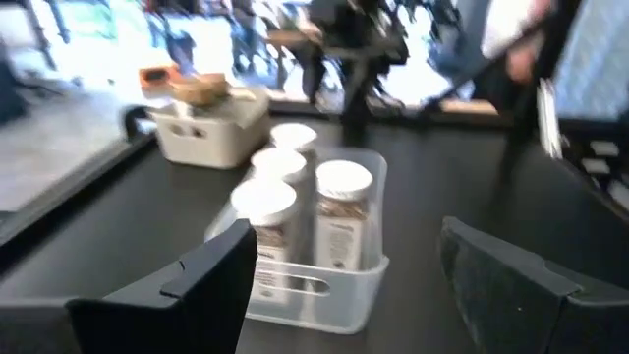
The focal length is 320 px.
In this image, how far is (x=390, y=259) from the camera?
0.360m

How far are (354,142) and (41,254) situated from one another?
0.501m

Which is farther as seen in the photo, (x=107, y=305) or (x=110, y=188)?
(x=110, y=188)

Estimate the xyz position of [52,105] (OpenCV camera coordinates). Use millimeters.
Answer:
(-2566, -724, 3048)

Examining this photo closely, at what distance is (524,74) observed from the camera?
0.661 metres

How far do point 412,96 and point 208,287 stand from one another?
2.495 feet

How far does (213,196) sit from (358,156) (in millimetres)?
256

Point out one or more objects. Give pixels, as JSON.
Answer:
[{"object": "clear tray", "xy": [324, 299]}]

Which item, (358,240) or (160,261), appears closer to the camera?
(358,240)

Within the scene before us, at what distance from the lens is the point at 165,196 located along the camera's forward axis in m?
0.466

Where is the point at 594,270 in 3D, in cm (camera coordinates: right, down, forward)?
(30.2, 9.9, 34.4)

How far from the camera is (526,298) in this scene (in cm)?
6.7

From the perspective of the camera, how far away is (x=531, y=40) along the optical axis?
63.2 cm

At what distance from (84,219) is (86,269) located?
104mm

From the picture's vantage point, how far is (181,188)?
485 millimetres

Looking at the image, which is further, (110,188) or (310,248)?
(110,188)

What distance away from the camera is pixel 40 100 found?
301.5cm

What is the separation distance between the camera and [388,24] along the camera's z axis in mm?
441
